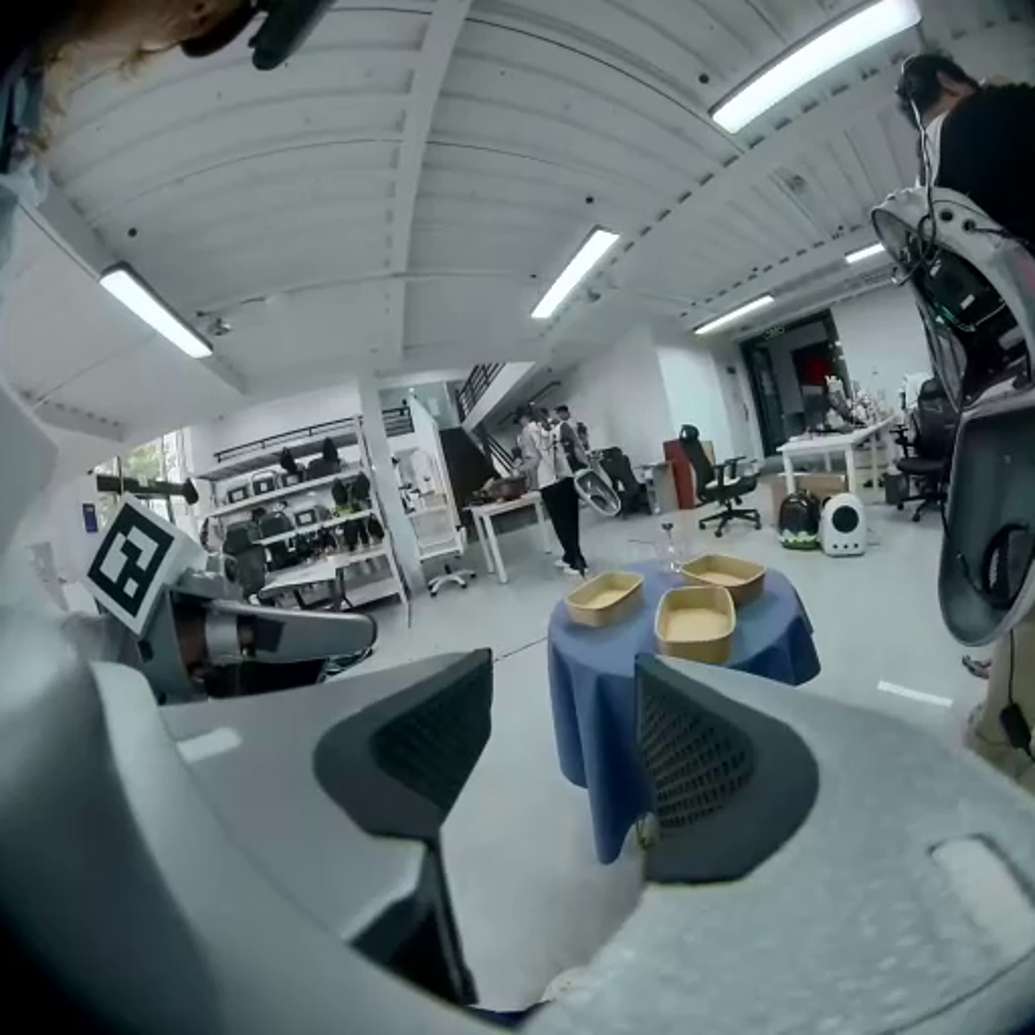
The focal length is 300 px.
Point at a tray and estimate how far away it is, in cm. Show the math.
Pixel: (593, 595)
Edges: (567, 600), (639, 600)
Apparent span = 639 − 567 = 72 px
Real span ≈ 14.9 cm
Depth = focal length × real span / apparent span = 300 × 14.9 / 72 = 62.1 cm
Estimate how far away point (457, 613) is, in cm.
236.5
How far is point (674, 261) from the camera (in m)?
2.566
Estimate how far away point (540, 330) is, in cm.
368.5
